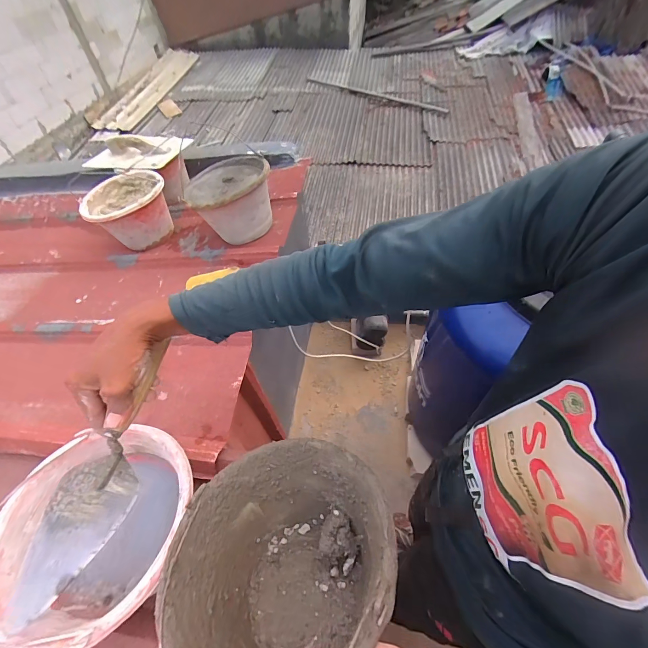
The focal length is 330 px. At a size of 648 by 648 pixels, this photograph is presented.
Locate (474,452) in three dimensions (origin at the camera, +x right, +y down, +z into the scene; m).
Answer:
(0.176, 0.150, 0.379)

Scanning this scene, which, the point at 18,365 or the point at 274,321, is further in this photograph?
the point at 18,365

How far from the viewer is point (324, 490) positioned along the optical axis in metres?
0.47

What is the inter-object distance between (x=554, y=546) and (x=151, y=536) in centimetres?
51.7

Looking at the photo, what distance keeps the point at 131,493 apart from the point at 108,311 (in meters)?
0.63

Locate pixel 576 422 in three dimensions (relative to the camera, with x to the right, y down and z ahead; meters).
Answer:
(0.178, 0.070, 0.231)

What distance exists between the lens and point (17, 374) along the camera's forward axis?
76.4 cm

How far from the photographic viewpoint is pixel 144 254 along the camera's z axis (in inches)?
37.62

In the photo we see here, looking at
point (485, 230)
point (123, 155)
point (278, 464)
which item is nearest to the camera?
point (485, 230)

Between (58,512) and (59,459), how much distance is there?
0.13m

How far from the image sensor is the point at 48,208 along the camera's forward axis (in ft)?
4.15

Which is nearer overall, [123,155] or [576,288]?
[576,288]

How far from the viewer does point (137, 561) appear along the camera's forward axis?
470 millimetres

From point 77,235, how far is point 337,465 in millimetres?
1192

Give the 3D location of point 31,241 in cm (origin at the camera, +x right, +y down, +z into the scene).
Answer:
(-102.3, -28.9, 114.3)

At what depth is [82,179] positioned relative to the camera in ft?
4.36

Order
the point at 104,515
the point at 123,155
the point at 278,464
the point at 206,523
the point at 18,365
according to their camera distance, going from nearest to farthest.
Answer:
the point at 104,515 < the point at 206,523 < the point at 278,464 < the point at 18,365 < the point at 123,155

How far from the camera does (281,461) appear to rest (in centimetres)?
46.0

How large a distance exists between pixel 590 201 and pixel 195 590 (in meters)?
0.52

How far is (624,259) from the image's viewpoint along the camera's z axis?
207mm

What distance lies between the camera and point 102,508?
0.37m

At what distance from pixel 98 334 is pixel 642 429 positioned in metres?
0.94
